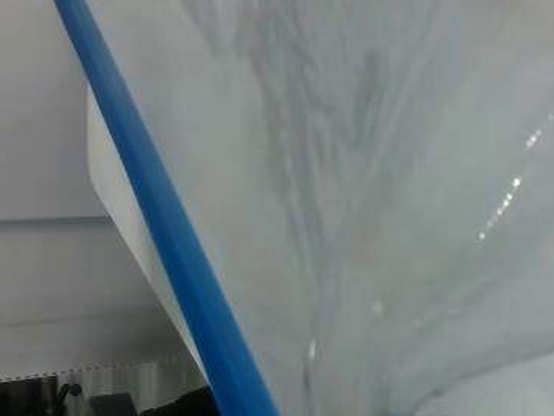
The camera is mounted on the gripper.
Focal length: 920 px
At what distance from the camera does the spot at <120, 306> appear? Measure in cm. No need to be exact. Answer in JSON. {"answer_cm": 177}
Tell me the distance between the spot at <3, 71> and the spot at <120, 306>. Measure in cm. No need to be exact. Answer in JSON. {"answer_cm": 94}
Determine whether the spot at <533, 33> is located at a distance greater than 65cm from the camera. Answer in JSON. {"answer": false}
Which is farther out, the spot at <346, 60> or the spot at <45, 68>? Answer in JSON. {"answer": "spot at <45, 68>"}
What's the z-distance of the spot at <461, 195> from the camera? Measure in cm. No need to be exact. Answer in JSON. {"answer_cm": 30}
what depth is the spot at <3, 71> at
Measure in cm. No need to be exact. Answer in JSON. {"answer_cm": 89}
